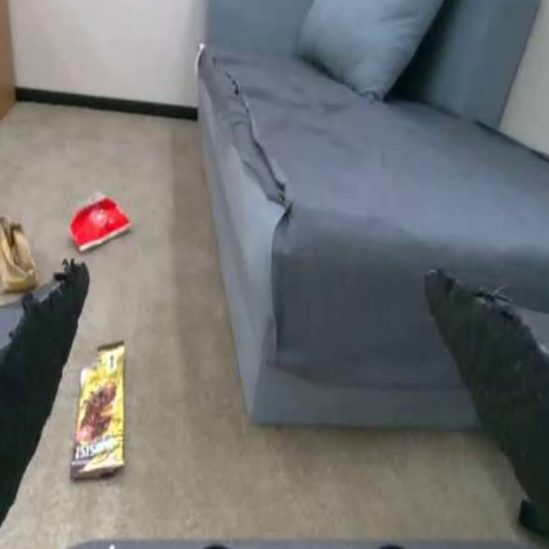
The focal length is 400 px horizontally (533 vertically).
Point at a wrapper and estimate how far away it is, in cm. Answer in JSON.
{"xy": [100, 410], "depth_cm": 65.7}
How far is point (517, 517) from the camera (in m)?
0.631
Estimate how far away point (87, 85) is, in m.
1.817
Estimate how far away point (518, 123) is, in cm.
108.4
